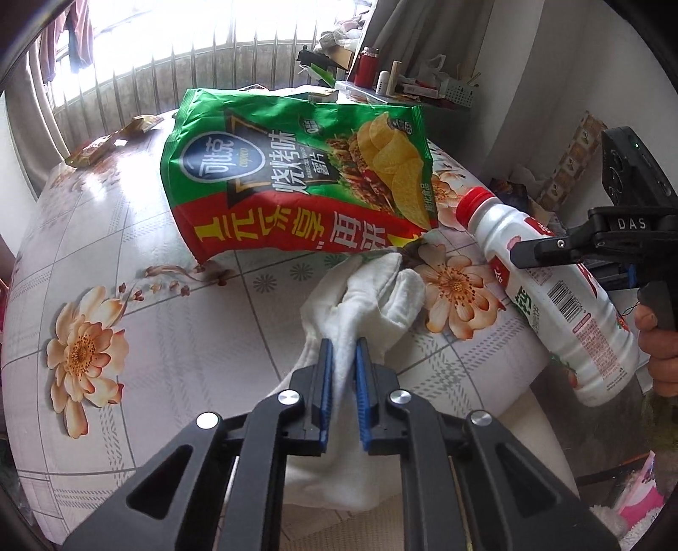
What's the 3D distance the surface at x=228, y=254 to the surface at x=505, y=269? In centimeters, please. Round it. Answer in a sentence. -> A straight line from the surface at x=228, y=254 to the surface at x=505, y=269 would be 20 centimeters long.
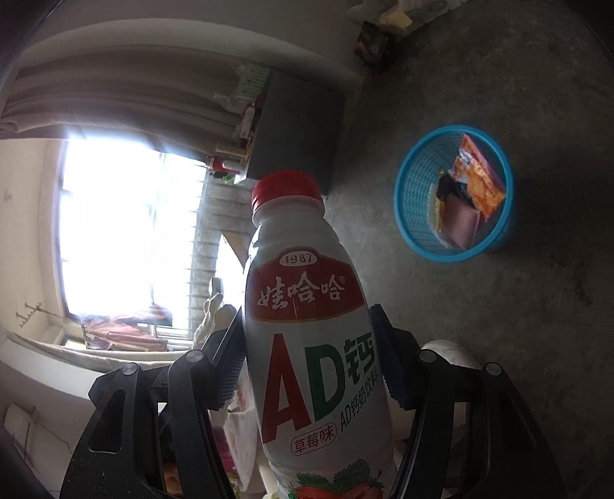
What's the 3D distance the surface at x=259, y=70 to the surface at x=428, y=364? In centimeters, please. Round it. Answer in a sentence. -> A straight line from the surface at x=259, y=70 to the surface at x=428, y=364 would be 124 centimeters long.
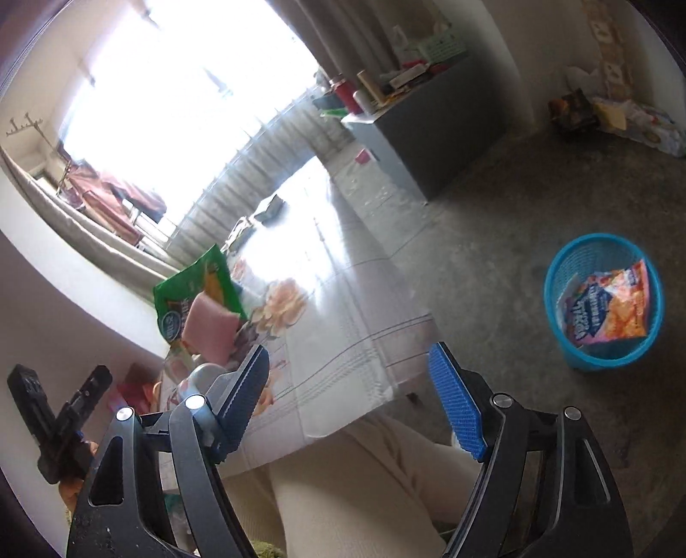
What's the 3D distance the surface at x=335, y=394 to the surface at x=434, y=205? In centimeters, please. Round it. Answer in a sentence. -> A straight line from the surface at x=335, y=394 to the surface at x=434, y=205 would be 92 centimeters long.
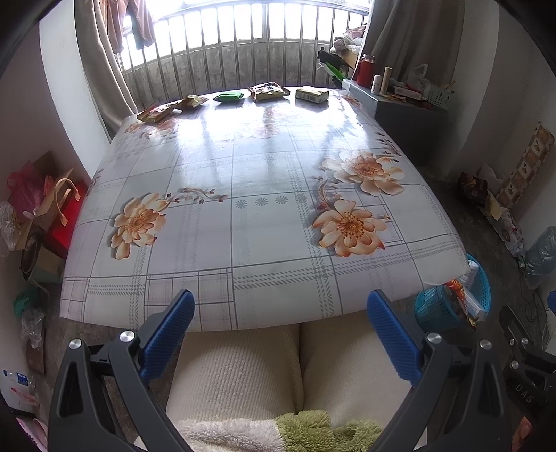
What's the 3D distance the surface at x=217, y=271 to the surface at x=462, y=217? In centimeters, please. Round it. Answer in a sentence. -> A straight line from the surface at x=217, y=271 to the surface at x=462, y=217 would be 129 centimeters long.
